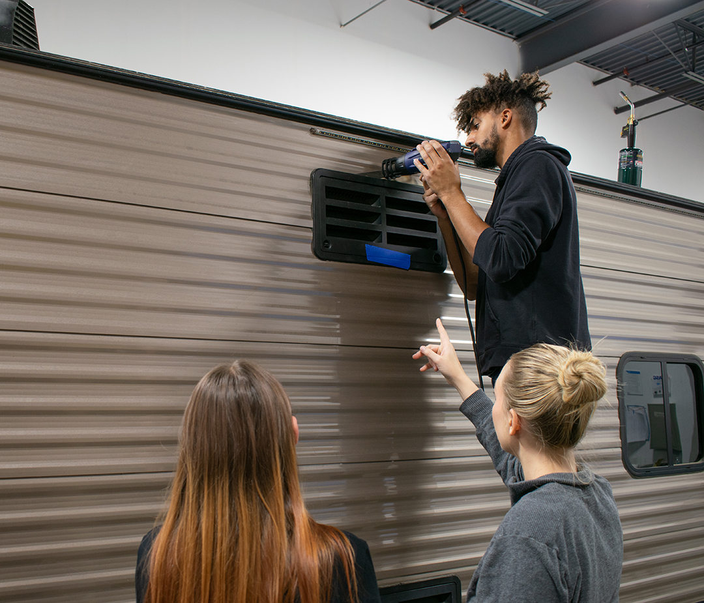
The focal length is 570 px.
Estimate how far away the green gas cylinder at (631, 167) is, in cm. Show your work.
Endpoints: (631, 147), (629, 184)
Physical size ≈ 21.2 cm
Apparent size = √((631 - 629)² + (184 - 147)²) = 37 px
Depth = focal length × physical size / apparent size = 570 × 21.2 / 37 = 326.6 cm
